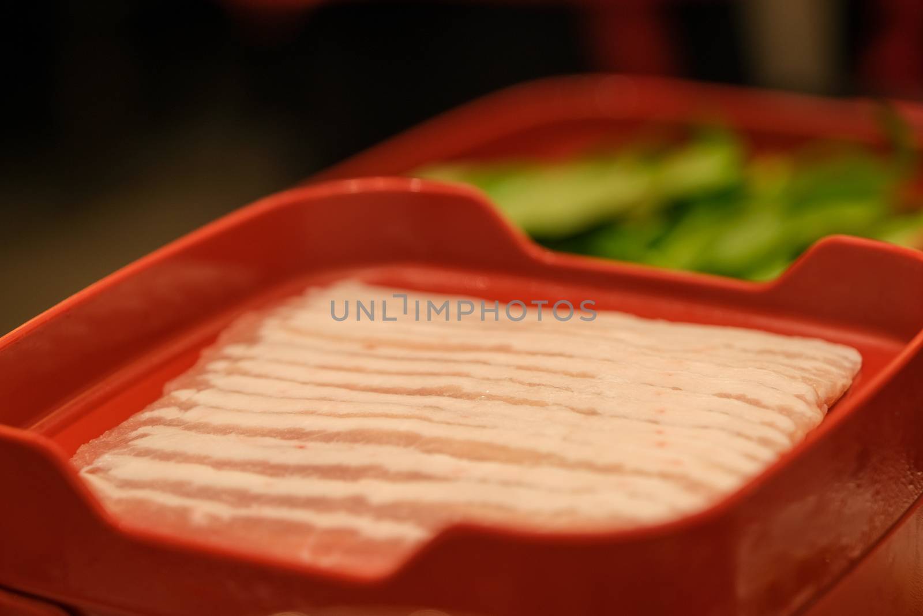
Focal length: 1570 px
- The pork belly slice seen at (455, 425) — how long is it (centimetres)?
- Measured end to end, the pork belly slice seen at (455, 425) is approximately 14.0 cm.
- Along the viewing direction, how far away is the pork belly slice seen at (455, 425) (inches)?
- The distance between the lens and the pork belly slice seen at (455, 425) is 11.1 in.
